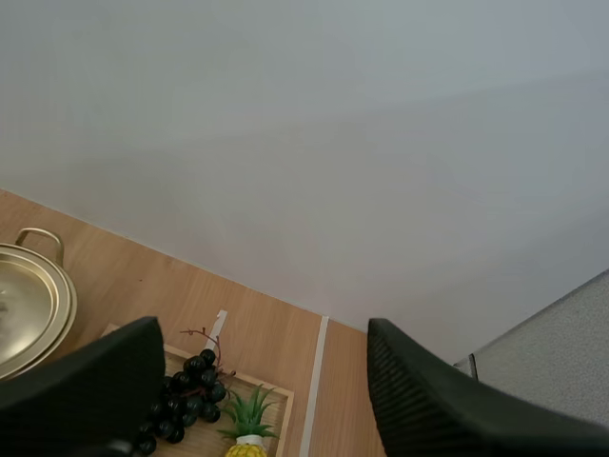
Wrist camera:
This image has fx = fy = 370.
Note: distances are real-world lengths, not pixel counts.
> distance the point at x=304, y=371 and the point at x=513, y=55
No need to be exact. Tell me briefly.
Close to 47cm.
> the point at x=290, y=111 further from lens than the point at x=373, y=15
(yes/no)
Yes.
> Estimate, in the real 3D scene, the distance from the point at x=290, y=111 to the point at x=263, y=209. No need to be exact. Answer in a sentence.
It comes to 15cm.
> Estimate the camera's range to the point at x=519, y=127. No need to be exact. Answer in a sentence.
That's 36cm.
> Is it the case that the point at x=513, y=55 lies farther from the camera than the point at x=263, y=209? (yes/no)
No.
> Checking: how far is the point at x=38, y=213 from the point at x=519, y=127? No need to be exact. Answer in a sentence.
They're about 65cm apart.
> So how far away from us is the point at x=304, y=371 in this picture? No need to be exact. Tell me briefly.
Approximately 55cm.
